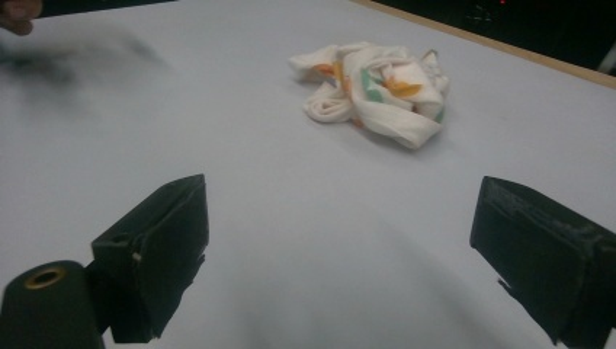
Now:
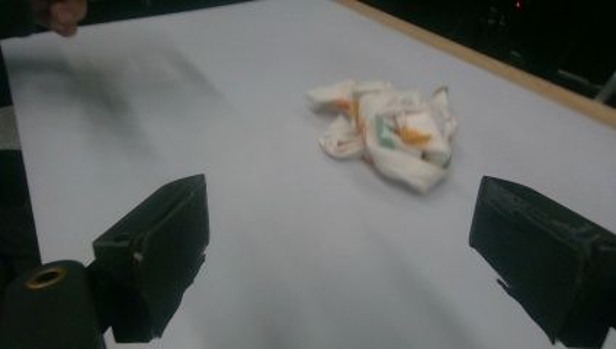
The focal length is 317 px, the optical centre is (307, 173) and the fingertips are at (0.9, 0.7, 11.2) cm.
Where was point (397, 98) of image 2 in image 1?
[383, 52]
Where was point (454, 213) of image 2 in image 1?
[450, 169]
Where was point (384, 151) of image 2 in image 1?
[371, 105]
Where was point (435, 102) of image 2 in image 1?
[424, 63]
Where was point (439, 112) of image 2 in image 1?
[429, 67]
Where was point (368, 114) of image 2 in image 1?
[352, 68]
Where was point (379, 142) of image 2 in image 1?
[366, 96]
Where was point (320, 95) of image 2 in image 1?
[302, 61]
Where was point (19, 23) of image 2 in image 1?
out of view
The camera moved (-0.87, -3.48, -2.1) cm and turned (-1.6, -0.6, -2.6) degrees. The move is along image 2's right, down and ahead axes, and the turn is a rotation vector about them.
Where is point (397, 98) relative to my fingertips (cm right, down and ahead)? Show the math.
Match in image 1: (383, 52)
Lens distortion: small
Corrected for the turn = (383, 52) rotated by (1.6, 0.6, 2.6) degrees = (393, 45)
Disparity in y = 45 - 98 = -53 px
Pixels from centre = 45 - 173 = -128 px
Depth = (focal length × move down - pixels from centre × move ahead) / disparity = (317 × (-3.48) - (-128) × (-2.1)) / (-53) = (-1103.16 - 268.8) / (-53) = -1371.96 / (-53) = 25.9 cm
Right of the camera = (x - centre x) × depth / focal length = (397 - 307) × 25.9 / 317 = 7.4 cm
Down from the camera = (y - centre y) × depth / focal length = (98 - 173) × 25.9 / 317 = -6.1 cm
Offset = (right, down, depth) - fingertips = (7.4, -6.1, 25.9) - (0.9, 0.7, 11.2) = (6.5, -6.8, 14.7) cm
If I closed now, would that point be between the fingertips? no
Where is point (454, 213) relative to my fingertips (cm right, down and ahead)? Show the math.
Match in image 1: (450, 169)
Lens distortion: small
Corrected for the turn = (450, 169) rotated by (1.6, 0.6, 2.6) degrees = (454, 167)
Disparity in y = 167 - 213 = -46 px
Pixels from centre = 167 - 173 = -6 px
Depth = (focal length × move down - pixels from centre × move ahead) / disparity = (317 × (-3.48) - (-6) × (-2.1)) / (-46) = (-1103.16 - 12.6) / (-46) = -1115.76 / (-46) = 24.3 cm
Right of the camera = (x - centre x) × depth / focal length = (454 - 307) × 24.3 / 317 = 11.3 cm
Down from the camera = (y - centre y) × depth / focal length = (213 - 173) × 24.3 / 317 = 3.1 cm
Offset = (right, down, depth) - fingertips = (11.3, 3.1, 24.3) - (0.9, 0.7, 11.2) = (10.4, 2.4, 13.1) cm
If I closed now, would that point be between the fingertips? no
